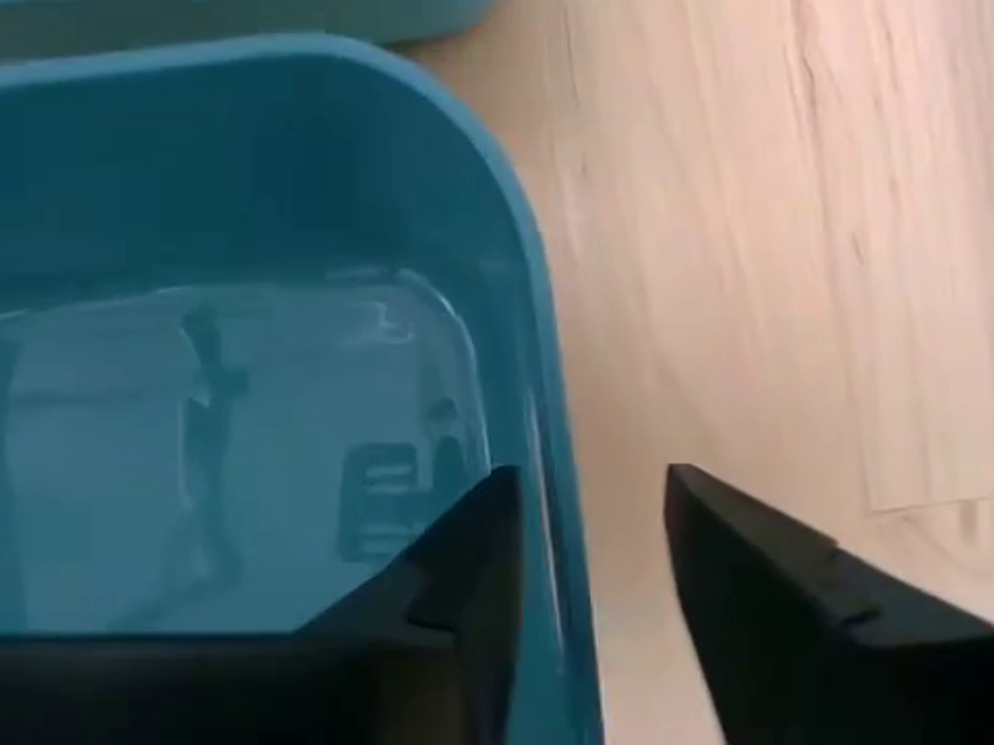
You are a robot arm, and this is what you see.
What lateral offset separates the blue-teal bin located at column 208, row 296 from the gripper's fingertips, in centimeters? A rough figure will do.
9 centimeters to the left
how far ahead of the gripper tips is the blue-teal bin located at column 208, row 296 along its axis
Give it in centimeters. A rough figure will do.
about 6 centimeters
